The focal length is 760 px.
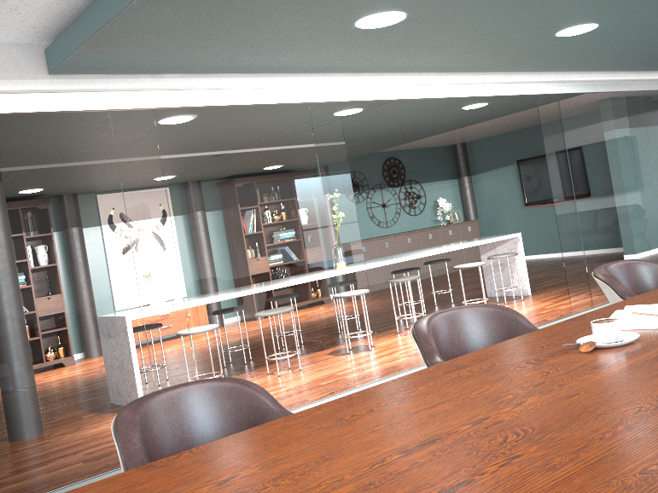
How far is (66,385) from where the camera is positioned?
3668 millimetres

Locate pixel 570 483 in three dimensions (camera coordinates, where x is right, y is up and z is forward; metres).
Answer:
(0.32, -0.31, 1.01)

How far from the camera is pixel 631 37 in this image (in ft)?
16.5

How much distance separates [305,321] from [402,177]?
874 centimetres

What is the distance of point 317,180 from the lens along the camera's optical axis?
4646 mm

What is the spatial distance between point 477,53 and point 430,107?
2110mm

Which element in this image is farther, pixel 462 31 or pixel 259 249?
pixel 259 249

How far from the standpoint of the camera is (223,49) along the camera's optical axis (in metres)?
3.64

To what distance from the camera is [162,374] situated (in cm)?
396

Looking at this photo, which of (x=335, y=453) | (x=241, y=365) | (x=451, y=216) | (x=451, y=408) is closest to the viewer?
(x=335, y=453)

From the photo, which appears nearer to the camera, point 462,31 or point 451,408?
point 451,408

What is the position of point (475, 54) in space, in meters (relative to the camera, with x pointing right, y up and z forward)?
(0.93, 1.22, 4.76)

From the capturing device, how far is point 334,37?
3.76 m

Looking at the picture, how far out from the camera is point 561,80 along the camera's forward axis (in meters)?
6.08

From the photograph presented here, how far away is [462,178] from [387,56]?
9440 mm

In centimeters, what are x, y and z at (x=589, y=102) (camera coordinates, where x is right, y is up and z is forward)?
(223, 123, 642)

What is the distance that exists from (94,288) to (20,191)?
0.58 metres

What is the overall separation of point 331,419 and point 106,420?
8.26 ft

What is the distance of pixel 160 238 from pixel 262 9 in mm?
1433

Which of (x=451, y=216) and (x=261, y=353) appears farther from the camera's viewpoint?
(x=451, y=216)

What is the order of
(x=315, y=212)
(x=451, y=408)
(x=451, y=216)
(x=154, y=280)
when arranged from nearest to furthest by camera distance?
1. (x=451, y=408)
2. (x=154, y=280)
3. (x=315, y=212)
4. (x=451, y=216)

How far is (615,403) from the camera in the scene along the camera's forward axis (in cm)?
133

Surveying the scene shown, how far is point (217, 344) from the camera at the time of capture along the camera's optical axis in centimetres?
416
